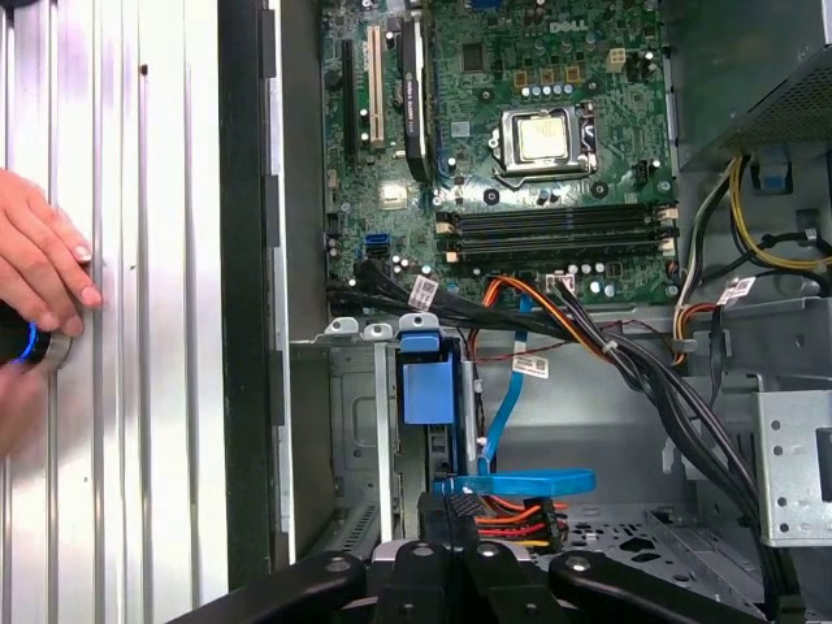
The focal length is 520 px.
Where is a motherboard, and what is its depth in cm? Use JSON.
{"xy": [495, 135], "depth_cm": 37.1}
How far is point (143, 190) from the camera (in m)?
0.419
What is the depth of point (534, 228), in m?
0.356
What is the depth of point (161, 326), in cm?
41.0
